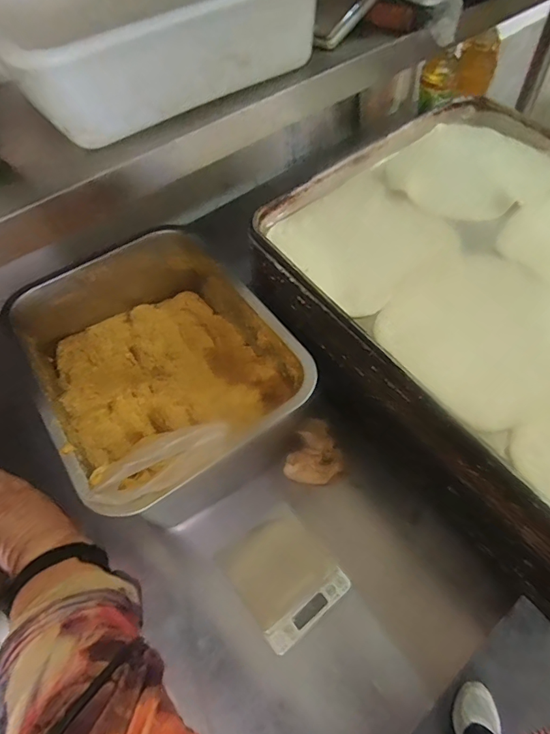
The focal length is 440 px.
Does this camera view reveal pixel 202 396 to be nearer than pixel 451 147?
Yes

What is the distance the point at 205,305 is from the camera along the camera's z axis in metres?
0.673

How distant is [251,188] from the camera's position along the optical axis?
0.962 meters

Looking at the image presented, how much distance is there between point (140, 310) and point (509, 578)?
576 millimetres

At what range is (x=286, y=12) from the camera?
0.477m

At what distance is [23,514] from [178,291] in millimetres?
375

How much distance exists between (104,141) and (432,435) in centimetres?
43.6

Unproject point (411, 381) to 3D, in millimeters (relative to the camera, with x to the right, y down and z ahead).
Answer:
(130, 14, 413)

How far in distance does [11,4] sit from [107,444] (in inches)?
19.23

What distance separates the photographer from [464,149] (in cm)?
59.1

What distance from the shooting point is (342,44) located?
0.562 meters

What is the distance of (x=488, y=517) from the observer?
41.7 centimetres

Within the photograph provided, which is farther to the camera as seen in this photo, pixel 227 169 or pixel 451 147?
pixel 227 169

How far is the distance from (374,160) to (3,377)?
0.725 meters

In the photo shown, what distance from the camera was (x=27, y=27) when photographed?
0.515 meters

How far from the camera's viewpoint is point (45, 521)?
427 mm

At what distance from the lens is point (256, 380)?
565 mm

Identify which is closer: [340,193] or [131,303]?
[340,193]

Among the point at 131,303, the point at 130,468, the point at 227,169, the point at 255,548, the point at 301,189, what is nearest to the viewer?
the point at 130,468

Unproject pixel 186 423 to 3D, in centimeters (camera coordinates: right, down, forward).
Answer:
(-10.2, 6.6, 51.6)

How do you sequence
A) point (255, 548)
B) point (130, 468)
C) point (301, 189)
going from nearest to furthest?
point (130, 468)
point (255, 548)
point (301, 189)

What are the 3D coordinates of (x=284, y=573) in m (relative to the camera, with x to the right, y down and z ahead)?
(0.011, 0.233, 0.493)

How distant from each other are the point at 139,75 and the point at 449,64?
2.026ft
